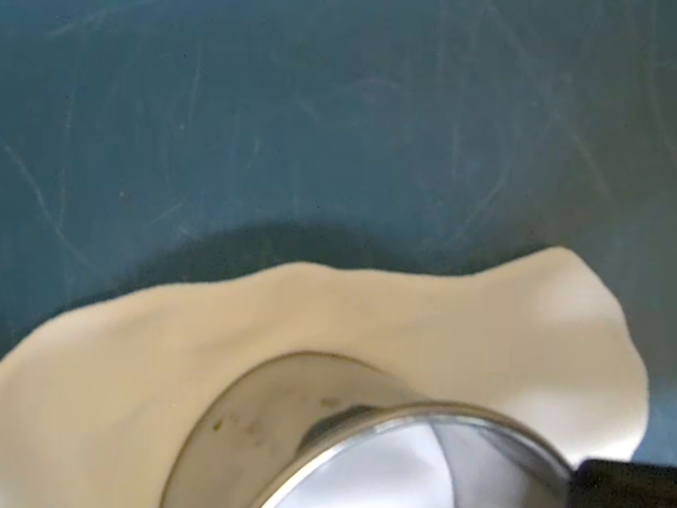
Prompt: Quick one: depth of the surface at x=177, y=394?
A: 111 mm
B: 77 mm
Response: A

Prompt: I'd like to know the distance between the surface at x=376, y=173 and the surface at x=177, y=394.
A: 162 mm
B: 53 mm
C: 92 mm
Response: B

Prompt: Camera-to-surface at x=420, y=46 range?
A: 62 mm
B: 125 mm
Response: B

